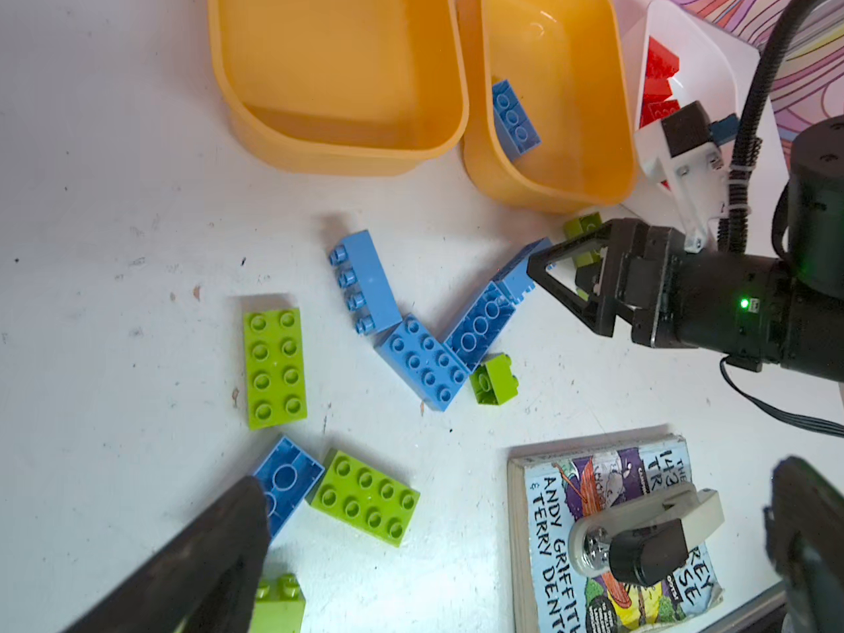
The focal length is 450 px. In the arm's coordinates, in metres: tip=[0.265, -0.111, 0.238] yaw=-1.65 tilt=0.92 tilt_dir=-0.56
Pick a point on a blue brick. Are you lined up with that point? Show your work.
Blue brick: pixel (287, 474)
Going straight down, the gripper lands at: (297, 445)
Error right in the picture ≈ -0.004 m
Error up in the picture ≈ -0.014 m
Picture right, in the arm's axes = (cos(yaw), sin(yaw)) = (cos(-1.65), sin(-1.65)) = (-0.079, -0.997)
Picture up, in the arm's axes = (-sin(yaw), cos(yaw)) = (0.997, -0.079)
Move = error right × picture right + error up × picture up = -0.004 × (-0.079, -0.997) + (-0.014) × (0.997, -0.079) = (-0.014, 0.005) m
New position = tip + move = (0.265, -0.111) + (-0.014, 0.005) = (0.251, -0.106) m
Length of the move = √((-0.014)² + 0.005²) = 0.015 m
Lined up (within 0.02 m)? 0.015 < 0.02, so yes
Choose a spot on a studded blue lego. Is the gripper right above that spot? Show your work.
Studded blue lego: pixel (370, 300)
Going straight down, the gripper lands at: (297, 445)
Error right in the picture ≈ 0.034 m
Error up in the picture ≈ 0.083 m
Picture right, in the arm's axes = (cos(yaw), sin(yaw)) = (cos(-1.65), sin(-1.65)) = (-0.079, -0.997)
Picture up, in the arm's axes = (-sin(yaw), cos(yaw)) = (0.997, -0.079)
Move = error right × picture right + error up × picture up = 0.034 × (-0.079, -0.997) + 0.083 × (0.997, -0.079) = (0.080, -0.040) m
New position = tip + move = (0.265, -0.111) + (0.080, -0.040) = (0.345, -0.151) m
Length of the move = √(0.080² + (-0.040)²) = 0.089 m
Lined up (within 0.02 m)? 0.089 ≥ 0.02, so no
